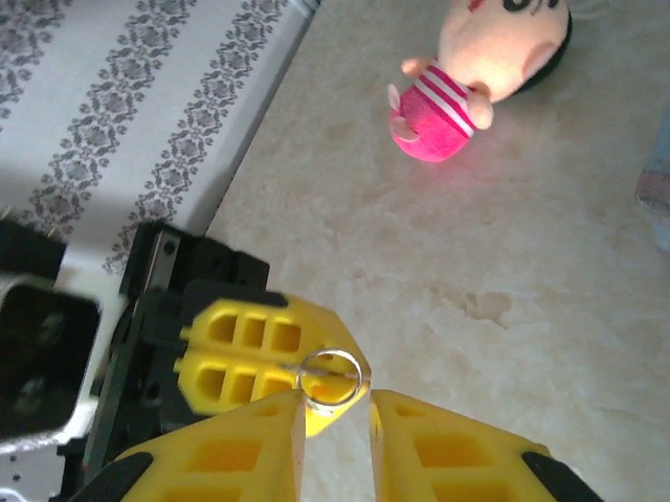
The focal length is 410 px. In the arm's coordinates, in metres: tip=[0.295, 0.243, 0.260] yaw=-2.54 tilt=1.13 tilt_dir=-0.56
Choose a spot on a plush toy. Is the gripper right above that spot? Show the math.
Plush toy: at (500, 46)
Going straight down, the gripper lands at: (592, 460)
Error right in the image ≈ 0.038 m (measured parallel to the ground, though from here the point appears left of the landing spot)
Error up in the image ≈ 0.297 m
Image right, in the arm's axes = (cos(yaw), sin(yaw)) = (cos(-2.54), sin(-2.54)) = (-0.824, -0.566)
Image up, in the arm's axes = (-sin(yaw), cos(yaw)) = (0.566, -0.824)
Move = error right × image right + error up × image up = 0.038 × (-0.824, -0.566) + 0.297 × (0.566, -0.824) = (0.137, -0.266) m
Goal = tip + move = (0.295, 0.243) + (0.137, -0.266) = (0.432, -0.023) m
Length of the move = √(0.137² + (-0.266)²) = 0.299 m
Lined up (within 0.02 m)? 0.299 ≥ 0.02, so no
